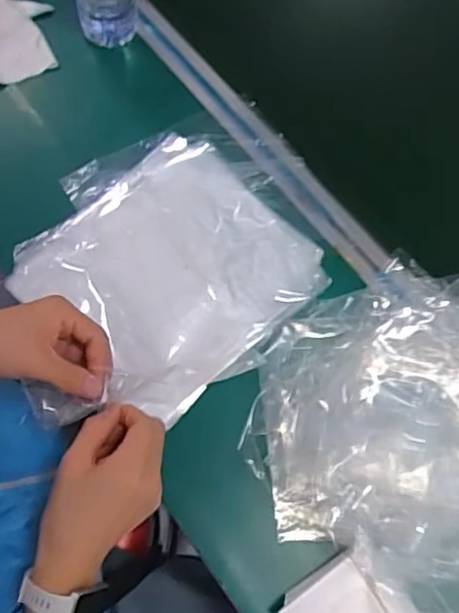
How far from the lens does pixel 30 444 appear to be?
1.821ft

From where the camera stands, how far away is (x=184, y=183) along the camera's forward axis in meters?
0.639

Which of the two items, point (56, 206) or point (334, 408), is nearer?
point (334, 408)

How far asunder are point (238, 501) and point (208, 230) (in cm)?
27.6

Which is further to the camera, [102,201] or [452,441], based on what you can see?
[102,201]

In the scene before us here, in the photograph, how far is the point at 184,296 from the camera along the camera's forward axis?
1.969 feet

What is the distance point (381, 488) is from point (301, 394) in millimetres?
108

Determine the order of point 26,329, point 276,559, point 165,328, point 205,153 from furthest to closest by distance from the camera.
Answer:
point 205,153, point 165,328, point 276,559, point 26,329

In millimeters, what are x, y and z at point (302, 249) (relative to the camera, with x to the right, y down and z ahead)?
(79, -61, 627)

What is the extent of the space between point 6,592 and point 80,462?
123 millimetres

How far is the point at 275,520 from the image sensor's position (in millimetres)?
539

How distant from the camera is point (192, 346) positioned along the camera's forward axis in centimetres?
57.8

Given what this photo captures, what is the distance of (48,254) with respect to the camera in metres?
0.604

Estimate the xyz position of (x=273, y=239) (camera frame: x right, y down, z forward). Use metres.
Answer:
(0.048, -0.073, 0.630)

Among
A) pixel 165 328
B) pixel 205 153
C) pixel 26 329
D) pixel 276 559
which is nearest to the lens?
pixel 26 329

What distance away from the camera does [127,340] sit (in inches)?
22.52

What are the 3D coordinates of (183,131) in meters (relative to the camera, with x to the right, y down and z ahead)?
(-0.053, -0.202, 0.664)

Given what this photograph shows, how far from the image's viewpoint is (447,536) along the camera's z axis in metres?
0.514

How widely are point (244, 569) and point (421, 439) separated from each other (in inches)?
7.90

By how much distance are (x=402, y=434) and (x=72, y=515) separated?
11.95 inches

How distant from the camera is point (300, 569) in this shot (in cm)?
52.3

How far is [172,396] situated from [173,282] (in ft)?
0.394

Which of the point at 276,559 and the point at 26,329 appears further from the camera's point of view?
the point at 276,559
